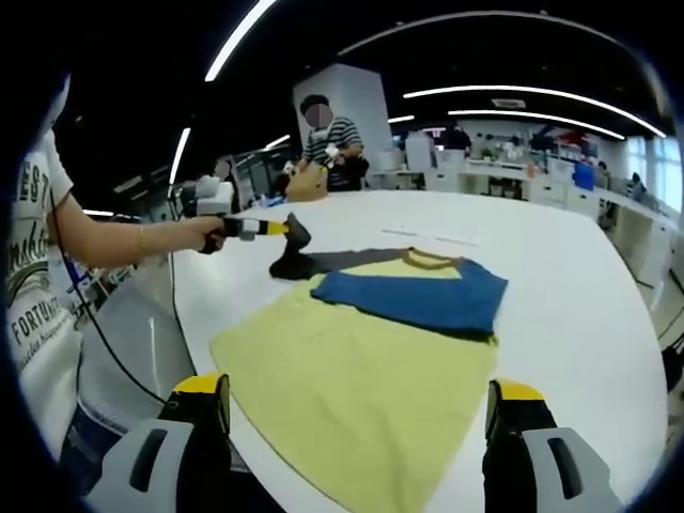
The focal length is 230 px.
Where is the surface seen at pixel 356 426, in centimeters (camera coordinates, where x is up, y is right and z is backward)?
(-14.4, 0.3, -18.0)

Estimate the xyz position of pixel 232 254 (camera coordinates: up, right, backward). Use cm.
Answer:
(6.8, -42.2, -71.4)

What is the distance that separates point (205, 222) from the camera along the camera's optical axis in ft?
1.056

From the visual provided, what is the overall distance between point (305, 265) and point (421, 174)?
2.345 m

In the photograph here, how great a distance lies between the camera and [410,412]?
18.3 cm

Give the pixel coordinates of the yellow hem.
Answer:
(353, 470)

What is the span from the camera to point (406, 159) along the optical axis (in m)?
2.459

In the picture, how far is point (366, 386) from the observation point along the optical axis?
0.220 m

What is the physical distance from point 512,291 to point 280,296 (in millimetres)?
405

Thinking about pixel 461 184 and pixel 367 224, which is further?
pixel 461 184

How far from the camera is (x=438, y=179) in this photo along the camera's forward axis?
220.6 cm

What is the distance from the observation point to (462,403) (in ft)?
0.575

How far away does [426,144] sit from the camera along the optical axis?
216.8 cm

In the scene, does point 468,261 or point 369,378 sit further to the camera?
point 468,261

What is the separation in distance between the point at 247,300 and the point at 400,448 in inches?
15.12

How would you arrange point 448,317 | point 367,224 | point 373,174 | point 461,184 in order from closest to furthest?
point 448,317
point 367,224
point 461,184
point 373,174

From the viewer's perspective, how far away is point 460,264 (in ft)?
1.266

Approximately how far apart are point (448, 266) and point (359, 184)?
149.0 centimetres

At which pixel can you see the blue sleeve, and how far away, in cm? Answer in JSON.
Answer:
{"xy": [412, 294], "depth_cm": 34.1}
